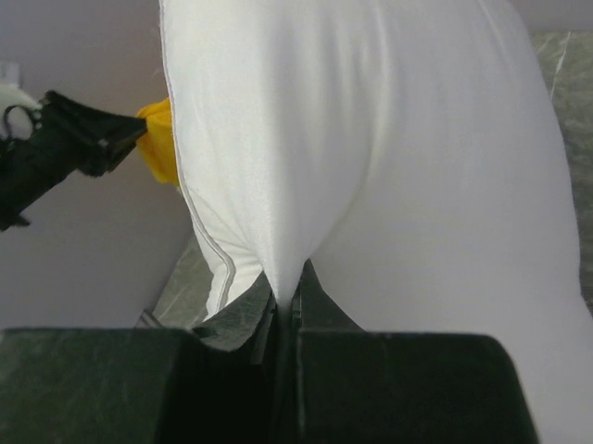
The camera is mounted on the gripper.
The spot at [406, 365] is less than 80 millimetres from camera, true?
Yep.

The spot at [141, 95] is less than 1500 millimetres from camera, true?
Yep.

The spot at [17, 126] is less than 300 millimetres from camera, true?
Nope.

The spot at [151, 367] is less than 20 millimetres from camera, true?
Nope.

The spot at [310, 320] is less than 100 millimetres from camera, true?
Yep.

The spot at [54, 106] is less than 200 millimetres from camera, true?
Nope.

